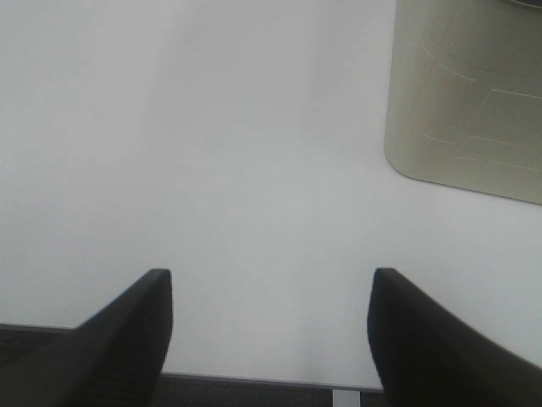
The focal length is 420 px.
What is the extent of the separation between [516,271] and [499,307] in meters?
0.038

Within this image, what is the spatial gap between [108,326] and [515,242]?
0.373 metres

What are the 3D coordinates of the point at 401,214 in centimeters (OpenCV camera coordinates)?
(11.6, 2.3, 37.8)

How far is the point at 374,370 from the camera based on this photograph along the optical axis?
0.307m

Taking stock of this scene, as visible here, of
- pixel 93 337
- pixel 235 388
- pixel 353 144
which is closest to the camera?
pixel 93 337

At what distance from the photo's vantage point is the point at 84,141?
1.307 feet

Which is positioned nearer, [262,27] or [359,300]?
[359,300]

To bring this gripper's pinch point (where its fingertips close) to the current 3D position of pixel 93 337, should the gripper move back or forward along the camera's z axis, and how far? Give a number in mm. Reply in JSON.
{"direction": "back", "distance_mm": 40}

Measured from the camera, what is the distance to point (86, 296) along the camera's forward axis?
0.323 meters

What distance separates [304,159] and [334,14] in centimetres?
22.5

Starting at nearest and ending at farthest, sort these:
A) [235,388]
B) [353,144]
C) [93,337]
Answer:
[93,337] → [235,388] → [353,144]

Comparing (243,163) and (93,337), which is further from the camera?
(243,163)

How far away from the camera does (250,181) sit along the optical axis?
0.388 metres

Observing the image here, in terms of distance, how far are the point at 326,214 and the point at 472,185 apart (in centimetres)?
13.2

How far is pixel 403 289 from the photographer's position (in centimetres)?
10.2

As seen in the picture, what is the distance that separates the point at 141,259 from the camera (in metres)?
0.341

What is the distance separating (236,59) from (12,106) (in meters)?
0.229

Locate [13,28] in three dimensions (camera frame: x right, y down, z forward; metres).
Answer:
(-0.284, -0.177, 0.473)

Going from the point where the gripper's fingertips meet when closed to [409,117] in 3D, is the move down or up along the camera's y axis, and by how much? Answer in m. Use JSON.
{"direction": "up", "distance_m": 0.088}

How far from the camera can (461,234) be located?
369 mm

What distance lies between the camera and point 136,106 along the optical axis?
0.425 meters

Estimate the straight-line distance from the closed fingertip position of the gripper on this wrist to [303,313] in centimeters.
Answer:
21.7

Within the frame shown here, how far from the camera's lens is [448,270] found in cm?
35.1

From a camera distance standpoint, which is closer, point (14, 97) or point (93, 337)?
point (93, 337)

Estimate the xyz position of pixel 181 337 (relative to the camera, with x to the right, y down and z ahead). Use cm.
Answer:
(-6.6, 10.8, 31.2)

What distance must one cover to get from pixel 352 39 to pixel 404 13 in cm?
6.6

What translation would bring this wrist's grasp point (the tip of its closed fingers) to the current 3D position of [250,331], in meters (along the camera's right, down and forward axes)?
(-0.016, 0.075, 0.197)
